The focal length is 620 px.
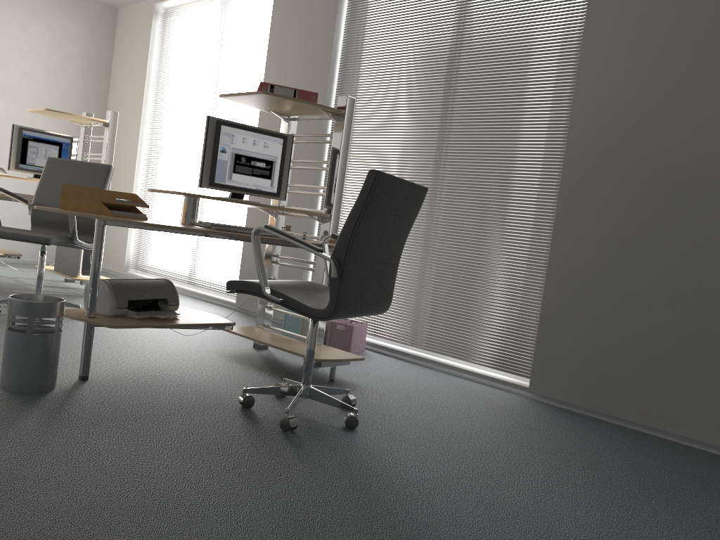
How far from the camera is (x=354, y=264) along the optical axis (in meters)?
2.40

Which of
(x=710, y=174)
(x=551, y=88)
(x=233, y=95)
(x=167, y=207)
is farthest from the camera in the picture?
(x=167, y=207)

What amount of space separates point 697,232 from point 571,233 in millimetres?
640

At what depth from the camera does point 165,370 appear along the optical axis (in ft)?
10.2

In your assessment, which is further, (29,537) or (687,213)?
(687,213)

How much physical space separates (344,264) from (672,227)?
183 cm

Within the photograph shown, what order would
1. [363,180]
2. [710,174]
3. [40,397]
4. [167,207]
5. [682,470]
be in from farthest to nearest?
[167,207], [363,180], [710,174], [682,470], [40,397]

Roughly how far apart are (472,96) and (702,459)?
2.47 metres

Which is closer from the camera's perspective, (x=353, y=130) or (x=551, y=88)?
(x=551, y=88)

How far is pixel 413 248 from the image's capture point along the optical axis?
4.30m

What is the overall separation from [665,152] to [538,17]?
1.19m

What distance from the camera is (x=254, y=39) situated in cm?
559

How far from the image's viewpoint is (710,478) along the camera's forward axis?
2.57 meters

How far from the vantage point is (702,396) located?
303cm

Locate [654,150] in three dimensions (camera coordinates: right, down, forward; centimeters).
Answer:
(152, -62, 323)

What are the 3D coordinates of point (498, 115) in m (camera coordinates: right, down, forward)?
(0.87, -0.97, 3.91)

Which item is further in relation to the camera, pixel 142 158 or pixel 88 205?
pixel 142 158

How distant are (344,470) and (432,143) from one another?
2.68m

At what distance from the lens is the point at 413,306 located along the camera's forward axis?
4282 mm

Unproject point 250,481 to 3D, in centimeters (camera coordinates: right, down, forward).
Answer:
(-34, 65, 193)

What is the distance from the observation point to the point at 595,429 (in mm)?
3085

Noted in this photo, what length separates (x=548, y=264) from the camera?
358 centimetres

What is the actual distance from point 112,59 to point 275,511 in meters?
6.77
